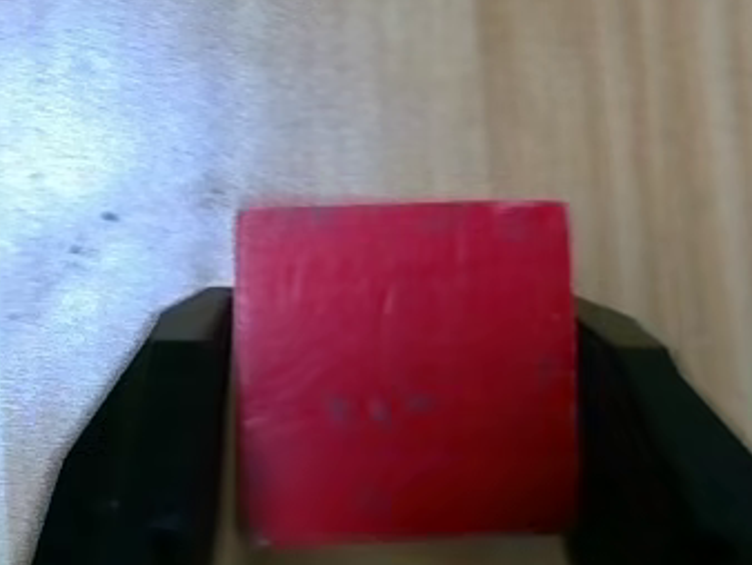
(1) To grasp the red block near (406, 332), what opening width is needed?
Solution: Best guess: 4.1 cm.
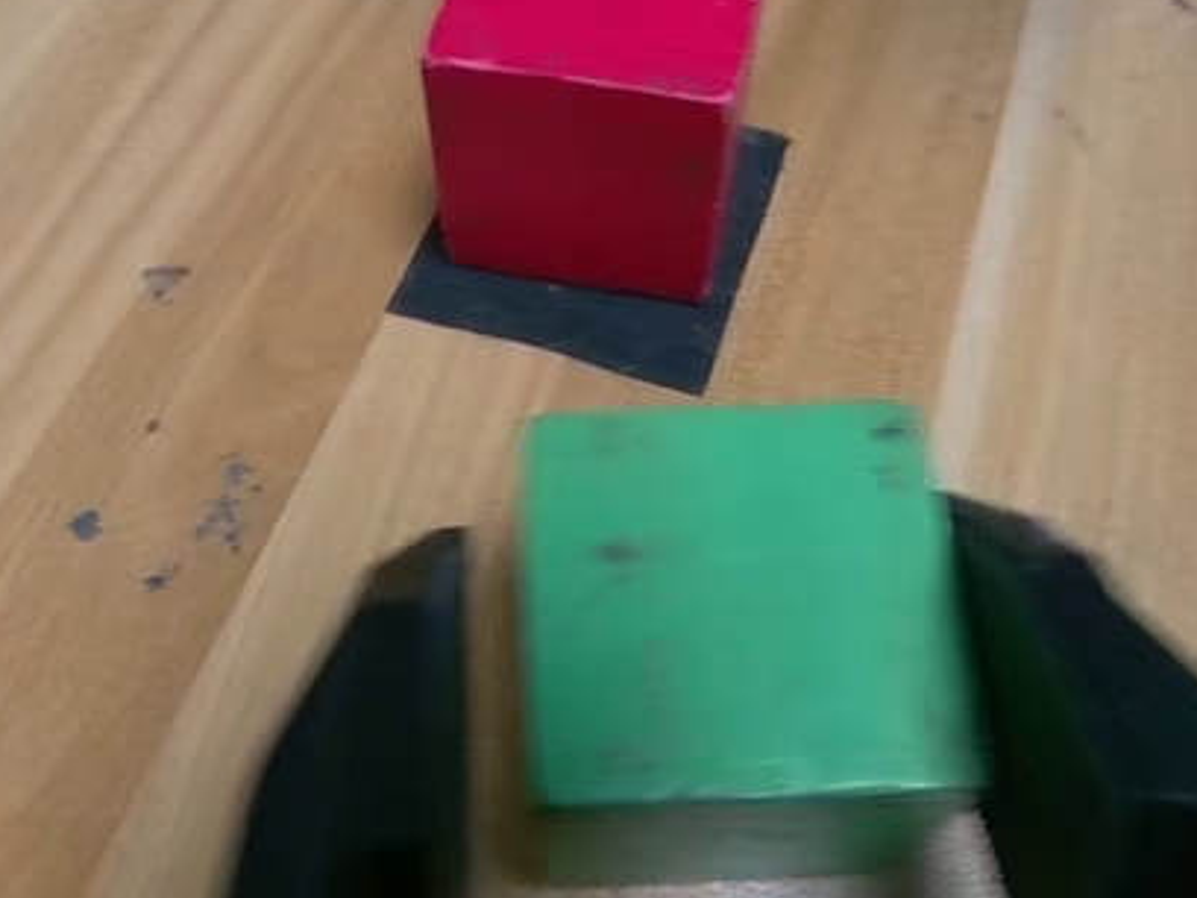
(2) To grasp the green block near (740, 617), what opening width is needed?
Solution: Best guess: 4.2 cm.
